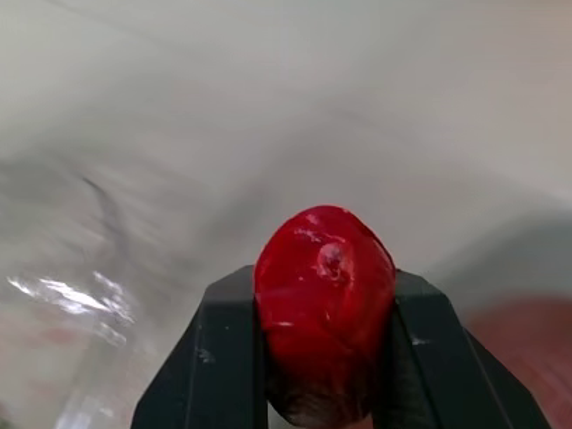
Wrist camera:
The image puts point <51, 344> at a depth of 0.26 m.
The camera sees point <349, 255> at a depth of 0.08 m.
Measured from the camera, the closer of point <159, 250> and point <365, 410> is point <365, 410>.
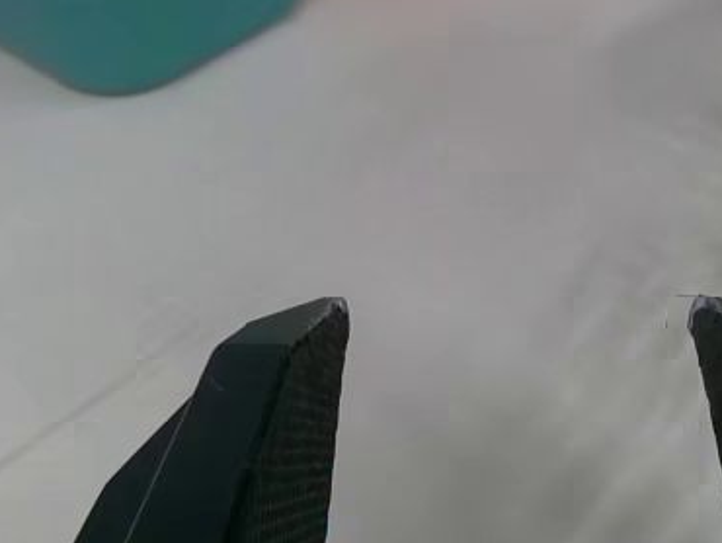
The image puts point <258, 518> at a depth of 0.06 m.
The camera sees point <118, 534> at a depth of 0.06 m.
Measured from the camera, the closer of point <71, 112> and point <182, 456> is point <182, 456>.
